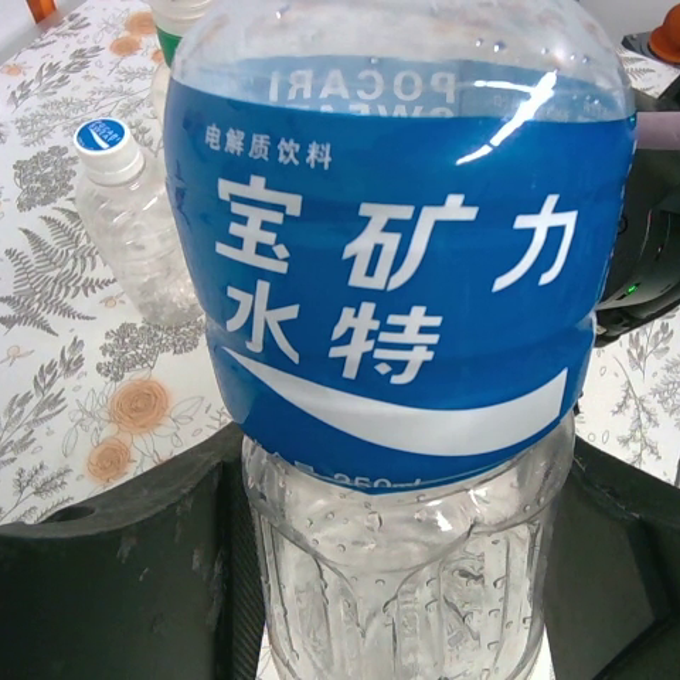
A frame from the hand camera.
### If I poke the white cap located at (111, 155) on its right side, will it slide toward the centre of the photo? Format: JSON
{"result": "no"}

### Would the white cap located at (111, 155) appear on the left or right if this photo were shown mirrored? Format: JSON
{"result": "right"}

